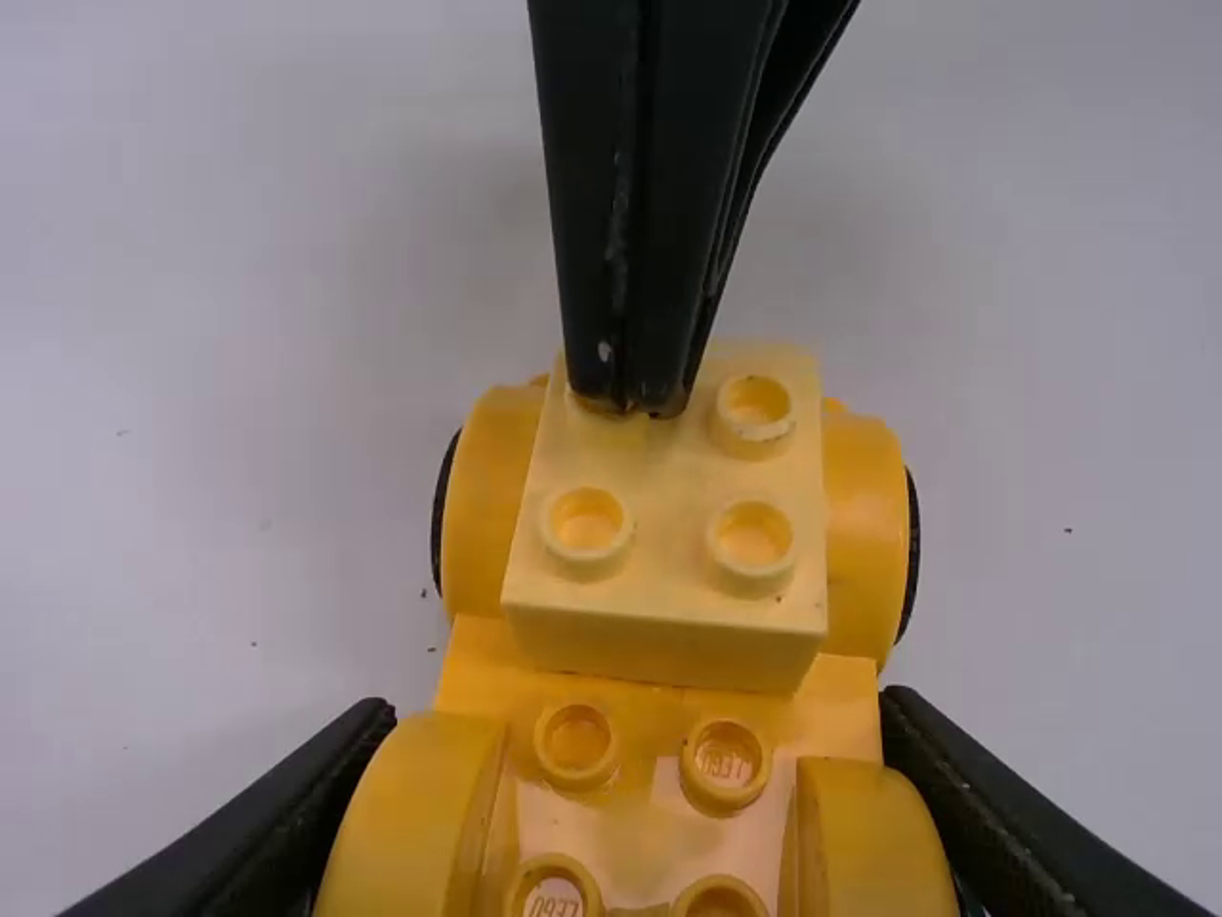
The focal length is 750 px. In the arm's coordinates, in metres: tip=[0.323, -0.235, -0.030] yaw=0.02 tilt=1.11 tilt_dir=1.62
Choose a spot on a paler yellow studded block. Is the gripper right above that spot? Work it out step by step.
Paler yellow studded block: pixel (669, 583)
Spot straight below the gripper: (631, 736)
Error right in the image ≈ 0.006 m
Error up in the image ≈ 0.005 m
Image right, in the arm's axes = (cos(yaw), sin(yaw)) = (cos(0.02), sin(0.02)) = (1.000, 0.020)
Image up, in the arm's axes = (-sin(yaw), cos(yaw)) = (-0.020, 1.000)
Move = error right × image right + error up × image up = 0.006 × (1.000, 0.020) + 0.005 × (-0.020, 1.000) = (0.006, 0.005) m
Target = tip + move = (0.323, -0.235) + (0.006, 0.005) = (0.329, -0.230) m
Distance to move = √(0.006² + 0.005²) = 0.008 m
Lined up (within 0.02 m)? 0.008 < 0.02, so yes
